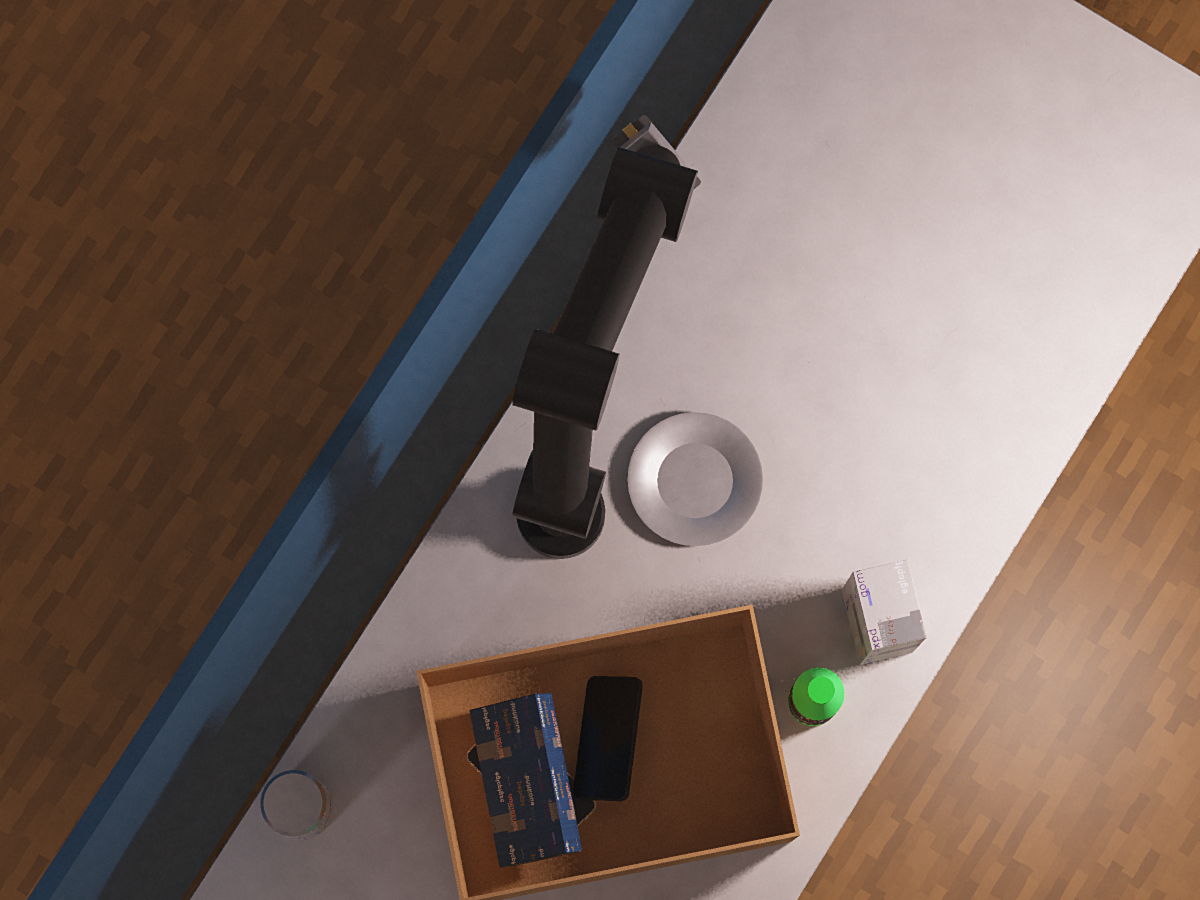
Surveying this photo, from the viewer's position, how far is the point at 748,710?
3835 mm

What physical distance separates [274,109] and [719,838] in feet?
4.49

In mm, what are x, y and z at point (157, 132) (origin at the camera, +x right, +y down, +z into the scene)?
(-617, -443, 4626)

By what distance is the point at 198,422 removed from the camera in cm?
456.1

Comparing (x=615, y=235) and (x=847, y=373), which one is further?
(x=847, y=373)

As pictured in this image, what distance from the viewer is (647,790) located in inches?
150.40

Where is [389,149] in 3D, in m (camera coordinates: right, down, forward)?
(-0.293, -0.418, 4.622)

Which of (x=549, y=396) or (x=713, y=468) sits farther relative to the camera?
(x=713, y=468)

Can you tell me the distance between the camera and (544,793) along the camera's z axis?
3.75 m

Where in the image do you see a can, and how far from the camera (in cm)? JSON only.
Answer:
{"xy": [296, 805], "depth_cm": 371.1}

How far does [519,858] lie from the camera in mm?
3761

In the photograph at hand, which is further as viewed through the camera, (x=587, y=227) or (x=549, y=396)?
(x=587, y=227)

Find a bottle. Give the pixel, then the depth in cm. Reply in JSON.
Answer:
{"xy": [816, 696], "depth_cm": 369.5}

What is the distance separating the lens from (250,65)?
4.64m

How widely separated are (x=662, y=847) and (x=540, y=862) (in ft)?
0.46

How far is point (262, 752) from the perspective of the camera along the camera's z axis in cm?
435.6

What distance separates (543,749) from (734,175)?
2.379ft

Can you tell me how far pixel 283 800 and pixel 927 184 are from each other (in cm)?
105.0

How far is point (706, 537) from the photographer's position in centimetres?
385.6
